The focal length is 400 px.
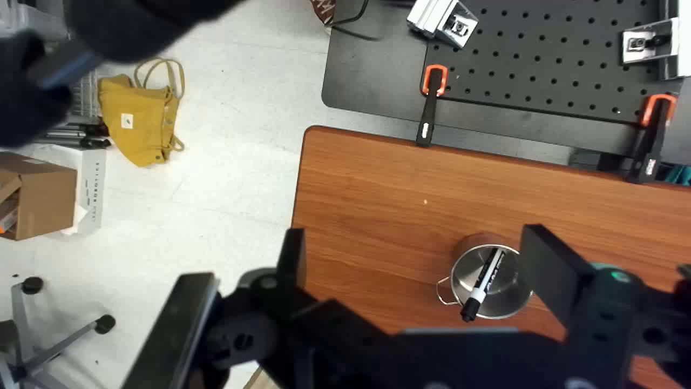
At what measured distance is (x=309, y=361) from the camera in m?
0.10

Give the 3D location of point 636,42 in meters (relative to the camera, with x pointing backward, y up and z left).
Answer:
(-0.472, 0.182, -0.345)

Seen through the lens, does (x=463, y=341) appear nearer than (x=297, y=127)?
Yes

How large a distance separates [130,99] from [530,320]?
156.6 cm

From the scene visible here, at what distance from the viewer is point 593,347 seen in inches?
3.16

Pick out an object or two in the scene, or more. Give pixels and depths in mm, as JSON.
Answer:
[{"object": "metal pot", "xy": [509, 294], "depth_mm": 536}, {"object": "reddish-brown wooden desk", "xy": [388, 233], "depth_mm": 589}]

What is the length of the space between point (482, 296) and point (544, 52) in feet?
1.07

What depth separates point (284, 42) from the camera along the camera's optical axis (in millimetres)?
1404

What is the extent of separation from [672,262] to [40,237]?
7.396ft

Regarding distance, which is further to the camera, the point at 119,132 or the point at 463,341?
the point at 119,132

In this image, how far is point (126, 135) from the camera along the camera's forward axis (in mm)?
1571

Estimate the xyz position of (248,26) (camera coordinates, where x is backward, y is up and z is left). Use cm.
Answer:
(-143.2, 61.3, 35.5)

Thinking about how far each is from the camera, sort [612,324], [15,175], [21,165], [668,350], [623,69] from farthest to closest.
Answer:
1. [21,165]
2. [15,175]
3. [623,69]
4. [668,350]
5. [612,324]

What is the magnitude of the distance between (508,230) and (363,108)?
267 millimetres

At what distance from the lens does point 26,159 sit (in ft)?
5.26

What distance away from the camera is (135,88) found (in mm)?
1547

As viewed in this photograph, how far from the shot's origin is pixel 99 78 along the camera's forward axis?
62.72 inches

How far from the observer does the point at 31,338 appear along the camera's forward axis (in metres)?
1.93
